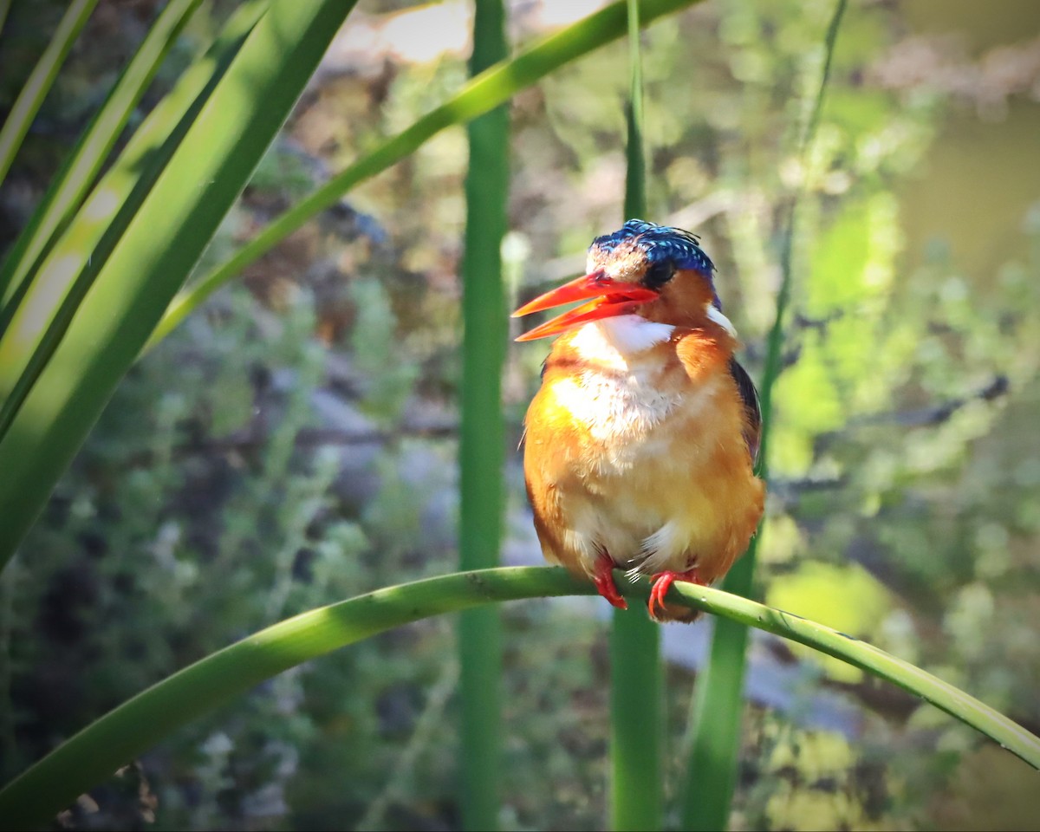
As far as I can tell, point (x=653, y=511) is 10.9in from the camera.
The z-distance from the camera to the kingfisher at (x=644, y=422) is 10.9in.
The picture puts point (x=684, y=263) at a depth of 11.4in.
